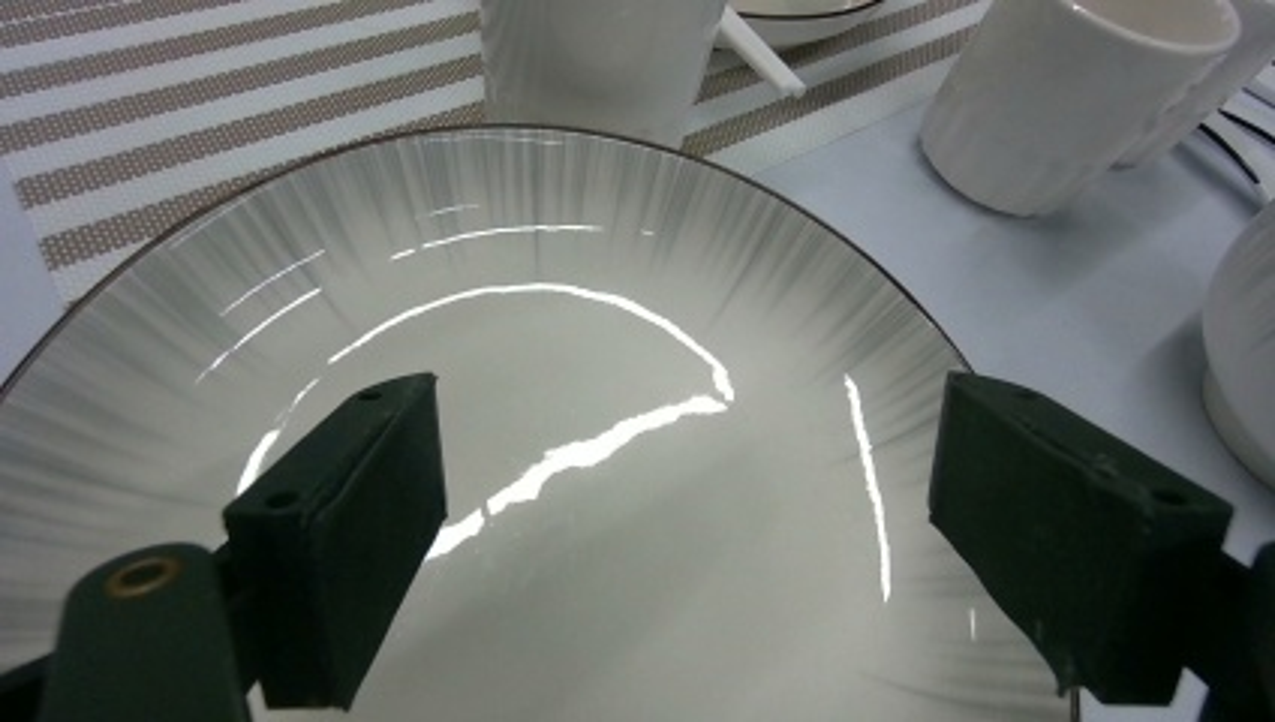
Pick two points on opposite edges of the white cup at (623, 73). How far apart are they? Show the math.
Real size ≈ 5.8 cm
Edge pixels: (485, 73), (702, 73)
Apparent size = 702 − 485 = 217 px
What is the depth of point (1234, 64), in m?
0.216
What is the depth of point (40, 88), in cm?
18.9
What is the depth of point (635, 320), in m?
0.168
